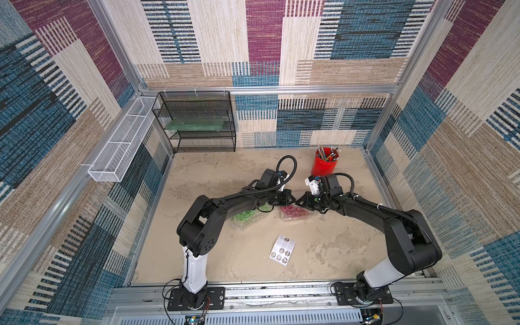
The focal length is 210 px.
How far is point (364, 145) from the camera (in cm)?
126.3
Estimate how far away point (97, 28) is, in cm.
72.4
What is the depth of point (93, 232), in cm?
69.2
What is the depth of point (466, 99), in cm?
66.0
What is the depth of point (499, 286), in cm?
58.6
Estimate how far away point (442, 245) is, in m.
0.769
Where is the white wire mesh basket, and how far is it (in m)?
(109, 168), 0.704 m
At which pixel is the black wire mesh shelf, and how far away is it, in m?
(204, 122), 0.999 m
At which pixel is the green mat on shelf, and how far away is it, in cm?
(178, 124), 99.3 cm
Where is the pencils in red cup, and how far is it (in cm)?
(333, 155), 98.5 cm
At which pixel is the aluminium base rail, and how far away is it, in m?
(297, 304), 0.741 m
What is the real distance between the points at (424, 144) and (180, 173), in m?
1.159
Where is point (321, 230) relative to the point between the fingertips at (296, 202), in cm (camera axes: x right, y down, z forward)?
11.3, 12.3, -0.5
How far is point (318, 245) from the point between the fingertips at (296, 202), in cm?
20.0
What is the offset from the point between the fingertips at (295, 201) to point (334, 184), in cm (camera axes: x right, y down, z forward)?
11.8, -8.6, -16.1
